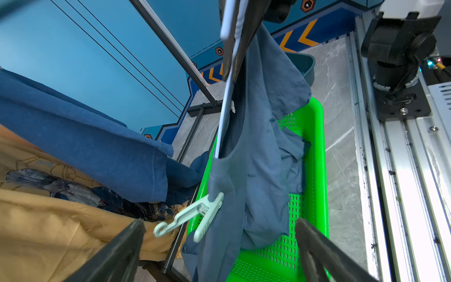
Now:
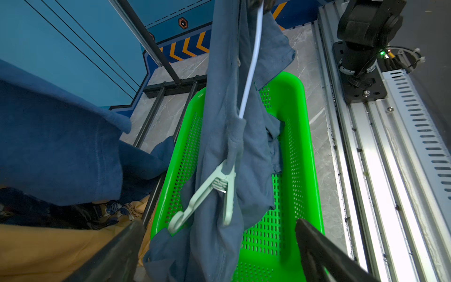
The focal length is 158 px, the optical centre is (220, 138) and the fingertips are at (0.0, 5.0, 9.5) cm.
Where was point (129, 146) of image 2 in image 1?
[174, 160]
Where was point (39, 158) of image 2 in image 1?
[124, 172]
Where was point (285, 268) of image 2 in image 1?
[299, 281]
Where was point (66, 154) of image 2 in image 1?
[136, 170]
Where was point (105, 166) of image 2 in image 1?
[157, 178]
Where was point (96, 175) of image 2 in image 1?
[152, 184]
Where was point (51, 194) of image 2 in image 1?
[128, 194]
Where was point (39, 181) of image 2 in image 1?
[123, 185]
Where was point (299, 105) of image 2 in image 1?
[317, 129]
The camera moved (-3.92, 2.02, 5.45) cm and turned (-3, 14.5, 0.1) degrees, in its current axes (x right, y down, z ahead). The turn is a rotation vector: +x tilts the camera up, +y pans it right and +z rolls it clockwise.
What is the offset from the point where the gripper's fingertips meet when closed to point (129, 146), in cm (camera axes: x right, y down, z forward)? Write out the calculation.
Match in image 1: (174, 160)
Lens distortion: small
Corrected for the turn = (174, 160) rotated by (3, -14.5, -0.1) degrees = (127, 154)
Shift in y = 154 - 146 = 8 px, too small to triangulate
Depth ~ 29.9 cm
Right of the camera ~ -17.2 cm
Down from the camera ~ 1.3 cm
From the fingertips = (right, down, depth) - fingertips = (-17.2, 1.3, 29.9) - (0.0, 5.0, 9.5) = (-17.2, -3.7, 20.4) cm
Would the fingertips close on that exact spot? no
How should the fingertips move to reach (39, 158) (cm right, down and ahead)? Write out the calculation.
Match in image 1: (124, 172)
Lens distortion: small
Corrected for the turn = (124, 172) rotated by (3, -14.5, -0.1) degrees = (59, 170)
Shift in x = 59 - 39 = 20 px
Pixels from centre = 59 - 220 = -161 px
Depth = (focal length * move right - pixels from centre * move ahead) / shift = (158 * (-3.92) - (-161) * 5.45) / 20 = (-619.36 - (-877.45)) / 20 = 258.09 / 20 = 12.9 cm
Right of the camera = (x - centre x) * depth / focal length = (39 - 220) * 12.9 / 158 = -14.8 cm
Down from the camera = (y - centre y) * depth / focal length = (158 - 138) * 12.9 / 158 = 1.6 cm
From the fingertips = (right, down, depth) - fingertips = (-14.8, 1.6, 12.9) - (0.0, 5.0, 9.5) = (-14.8, -3.4, 3.4) cm
Would the fingertips close on that exact spot? no
